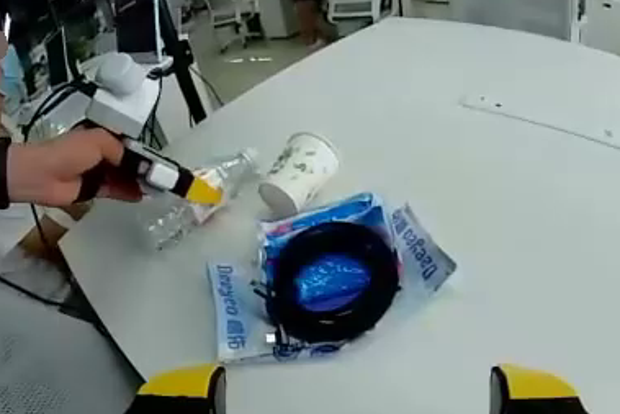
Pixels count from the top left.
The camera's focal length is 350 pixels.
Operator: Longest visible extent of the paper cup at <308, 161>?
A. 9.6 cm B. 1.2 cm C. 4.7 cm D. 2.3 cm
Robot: A.
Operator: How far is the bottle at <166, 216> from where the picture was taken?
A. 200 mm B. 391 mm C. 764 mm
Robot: B.
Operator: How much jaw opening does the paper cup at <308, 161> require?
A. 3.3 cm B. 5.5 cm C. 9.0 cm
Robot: B.
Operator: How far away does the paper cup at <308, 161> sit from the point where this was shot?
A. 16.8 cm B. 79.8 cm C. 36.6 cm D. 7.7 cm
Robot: C.
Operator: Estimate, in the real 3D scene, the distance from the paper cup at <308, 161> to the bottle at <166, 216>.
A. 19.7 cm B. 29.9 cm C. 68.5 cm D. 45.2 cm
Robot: A.
